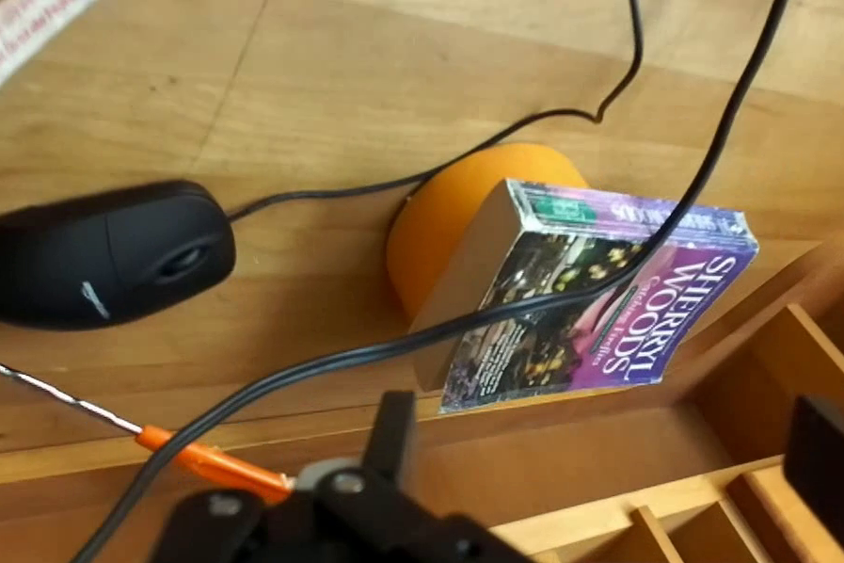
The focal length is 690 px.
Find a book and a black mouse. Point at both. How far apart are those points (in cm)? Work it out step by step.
Book: at (553, 238), depth ~ 28.3 cm
Black mouse: at (85, 262), depth ~ 26.5 cm
Gap in the image plane ~ 18.2 cm
Depth gap = 28.3 - 26.5 = 1.8 cm
Straight-line distance = sqrt(gap in the image plane**2 + depth gap**2) = sqrt(18.2**2 + 1.8**2) = 18.3 cm
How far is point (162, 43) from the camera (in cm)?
23.9
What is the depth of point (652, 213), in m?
0.33
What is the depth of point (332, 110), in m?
0.29
